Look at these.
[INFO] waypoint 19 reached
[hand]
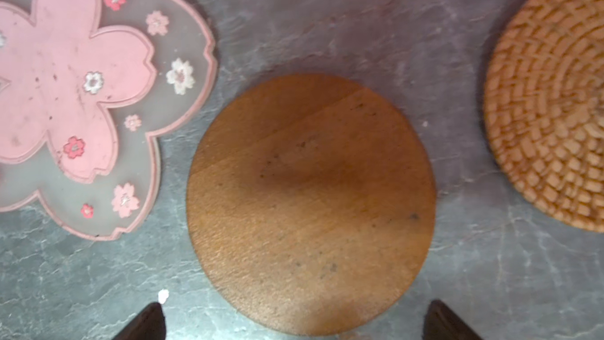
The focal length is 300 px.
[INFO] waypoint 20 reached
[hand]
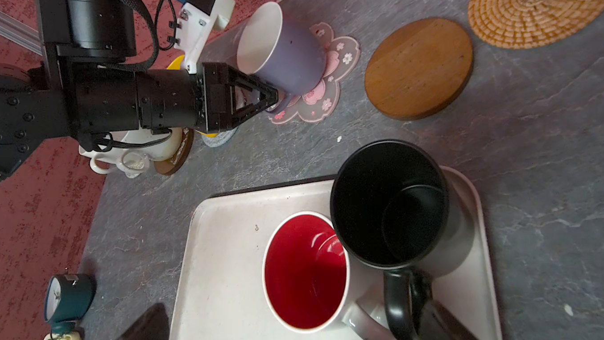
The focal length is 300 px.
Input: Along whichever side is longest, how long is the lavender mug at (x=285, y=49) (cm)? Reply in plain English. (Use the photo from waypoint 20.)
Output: Around 12.0 cm long.
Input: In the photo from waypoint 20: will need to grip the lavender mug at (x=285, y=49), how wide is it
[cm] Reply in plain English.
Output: Roughly 7.7 cm.
